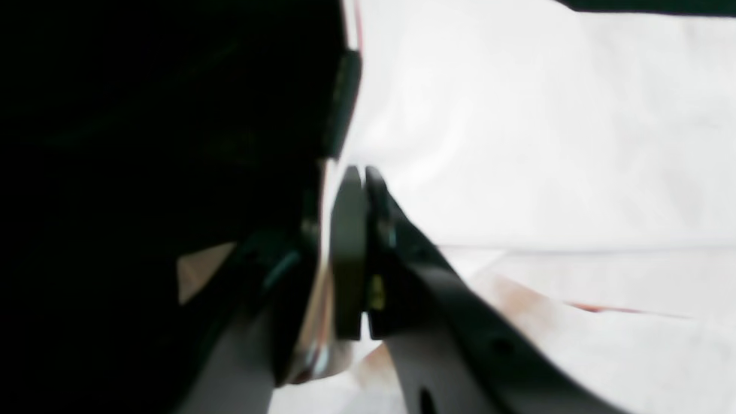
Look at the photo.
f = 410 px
So how far away from us is the spot at x=419, y=352 in this picture (centimeters)? Round it.
roughly 8 cm

So how far away from us is the spot at x=383, y=279 in this picture (centimeters)? Round it.
roughly 10 cm

So how far away from us is the spot at x=564, y=333 in this picture (centimeters)? Round it.
roughly 18 cm

So how far away from us is the spot at x=690, y=292 in this picture (centimeters)? Round it.
roughly 18 cm

So how far away from us is the spot at x=343, y=328 in this picture (centimeters)? Round it.
roughly 10 cm

So how far away from us is the spot at x=731, y=233 in this picture (centimeters)? Round it.
roughly 18 cm

